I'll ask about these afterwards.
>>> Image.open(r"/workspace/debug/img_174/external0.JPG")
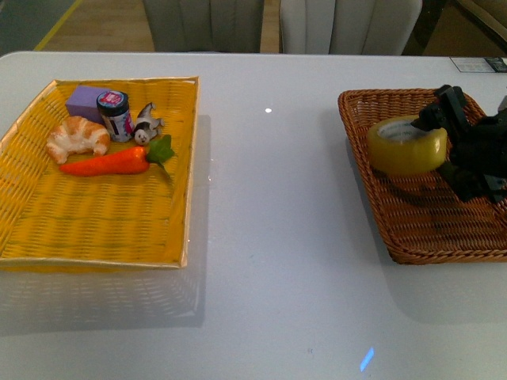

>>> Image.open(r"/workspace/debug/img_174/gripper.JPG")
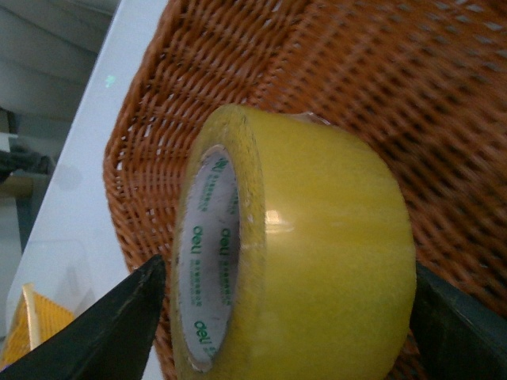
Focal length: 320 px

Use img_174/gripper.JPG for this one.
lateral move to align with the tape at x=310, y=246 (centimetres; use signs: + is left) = -0.5
